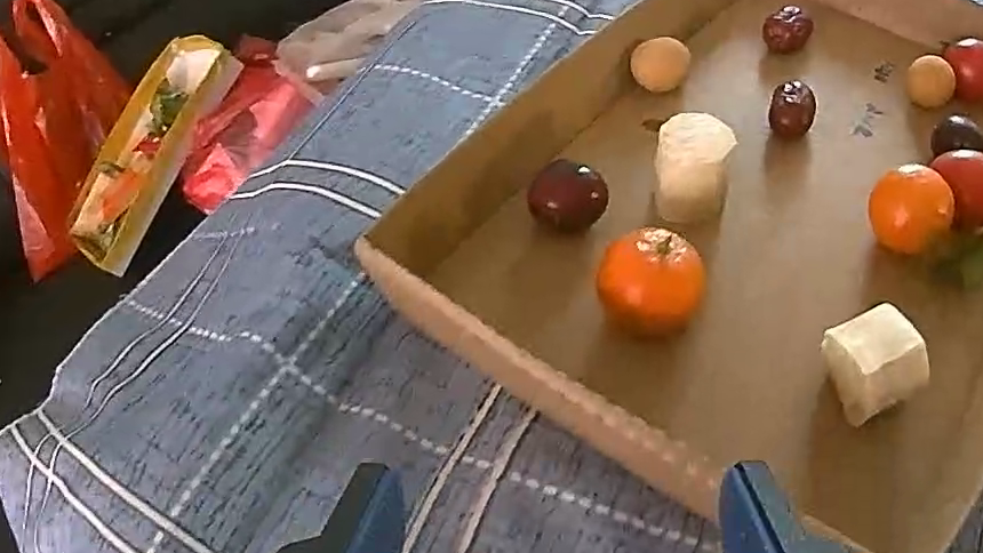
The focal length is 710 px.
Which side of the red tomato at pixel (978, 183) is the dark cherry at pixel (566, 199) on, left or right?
left

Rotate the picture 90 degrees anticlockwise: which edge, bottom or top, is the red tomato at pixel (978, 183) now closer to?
top

